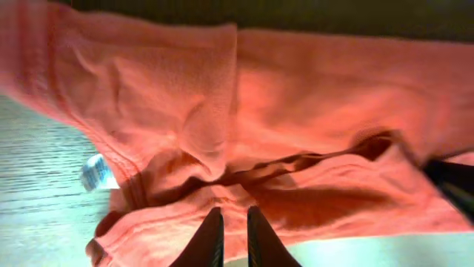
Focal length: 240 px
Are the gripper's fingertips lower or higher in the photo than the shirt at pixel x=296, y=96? The gripper's fingertips are lower in the photo.
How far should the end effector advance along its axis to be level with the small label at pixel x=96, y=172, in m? Roughly 0.040 m.
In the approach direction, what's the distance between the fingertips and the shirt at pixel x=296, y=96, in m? Close to 0.024 m.
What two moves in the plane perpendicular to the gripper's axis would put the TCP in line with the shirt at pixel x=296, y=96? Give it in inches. It's 1.0 in right and 1.7 in up.
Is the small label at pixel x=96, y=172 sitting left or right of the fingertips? Left!
